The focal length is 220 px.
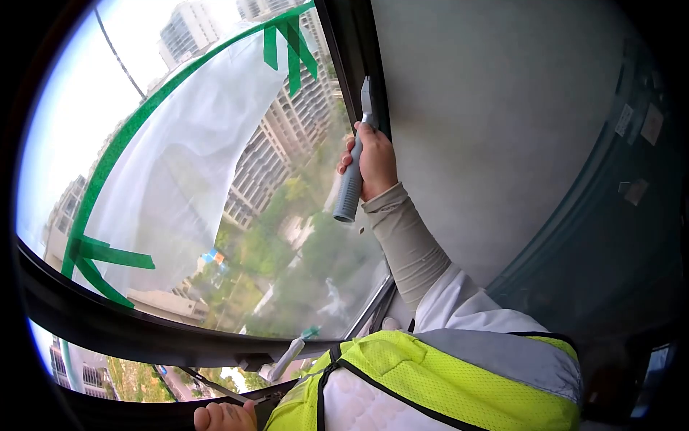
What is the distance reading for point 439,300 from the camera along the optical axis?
0.26m

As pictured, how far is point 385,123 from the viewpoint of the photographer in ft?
1.29

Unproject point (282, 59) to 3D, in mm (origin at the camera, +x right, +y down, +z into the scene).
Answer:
(-84, -204, 232)

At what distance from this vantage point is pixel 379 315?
3.874 feet

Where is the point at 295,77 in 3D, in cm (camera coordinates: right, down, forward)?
(-6.8, -18.7, 25.7)

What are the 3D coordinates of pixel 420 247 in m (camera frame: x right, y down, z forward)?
(0.097, 0.040, 0.271)

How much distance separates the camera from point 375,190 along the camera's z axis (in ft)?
0.91

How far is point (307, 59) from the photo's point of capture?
0.25 metres

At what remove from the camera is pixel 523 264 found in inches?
15.52

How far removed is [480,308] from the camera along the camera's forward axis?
8.88 inches

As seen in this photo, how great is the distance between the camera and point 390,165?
0.920 feet

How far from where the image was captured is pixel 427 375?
0.16 metres
